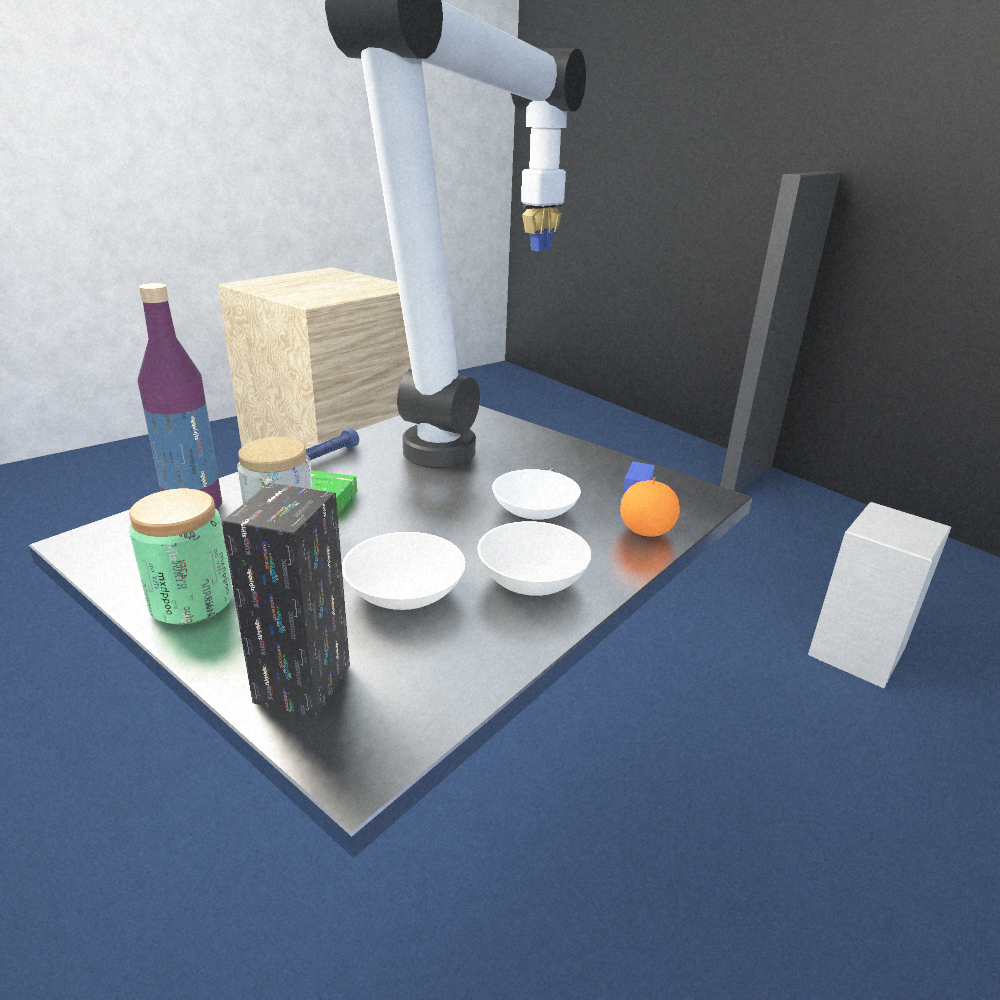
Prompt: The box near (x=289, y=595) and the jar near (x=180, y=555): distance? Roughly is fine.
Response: 20 cm

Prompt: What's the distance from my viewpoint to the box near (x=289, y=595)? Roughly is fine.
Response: 60 cm

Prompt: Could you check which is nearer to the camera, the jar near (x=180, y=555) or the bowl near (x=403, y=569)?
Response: the jar

